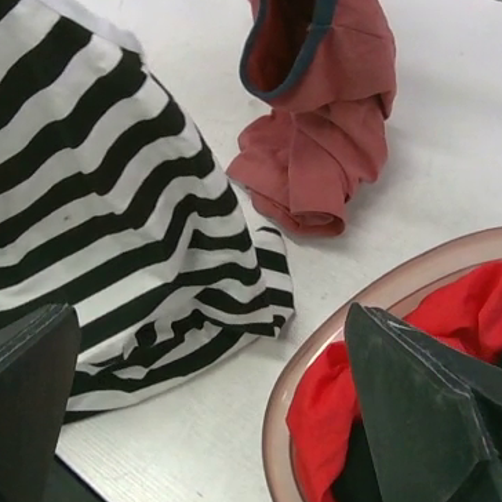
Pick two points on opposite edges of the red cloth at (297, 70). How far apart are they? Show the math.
Real span ≈ 12.7 cm
Edge pixels: (241, 69), (394, 72)
Span in the image = √((394 − 241)² + (72 − 69)²) = 153 px
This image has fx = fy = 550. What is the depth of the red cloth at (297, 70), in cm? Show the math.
Distance = focal length × real span ÷ span in the image = 550 × 12.7 ÷ 153 = 45.7 cm
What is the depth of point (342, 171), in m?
0.509
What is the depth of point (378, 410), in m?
0.120
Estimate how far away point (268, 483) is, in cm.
37.8
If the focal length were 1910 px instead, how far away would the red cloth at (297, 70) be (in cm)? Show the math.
Distance = focal length × real span ÷ span in the image = 1910 × 12.7 ÷ 153 = 158.5 cm
